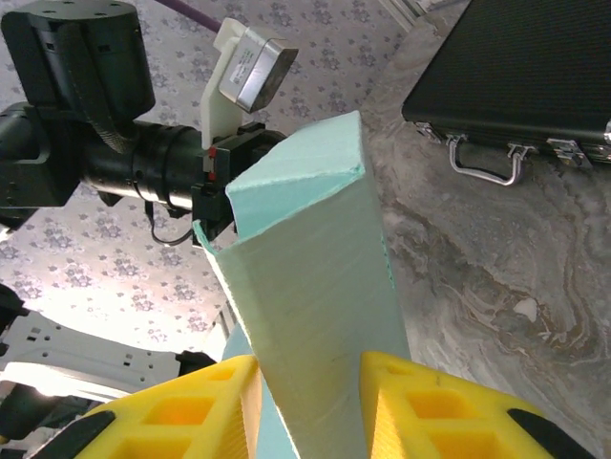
Self-check: in my camera frame, up or down to aim at the black case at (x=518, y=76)?
Answer: Up.
How far must I translate sideways so my jaws align with the black case?
Answer: Right 213 millimeters.
For this image, determine the depth of the black case.
Answer: About 371 millimeters.
